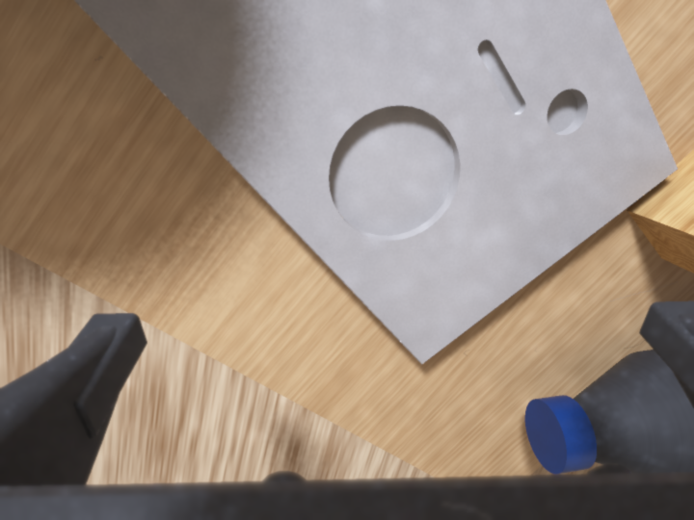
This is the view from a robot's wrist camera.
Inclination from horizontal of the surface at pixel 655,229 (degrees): 90
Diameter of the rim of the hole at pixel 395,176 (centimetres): 5
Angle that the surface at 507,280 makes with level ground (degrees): 0
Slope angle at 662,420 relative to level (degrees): 50
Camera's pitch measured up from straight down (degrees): 25
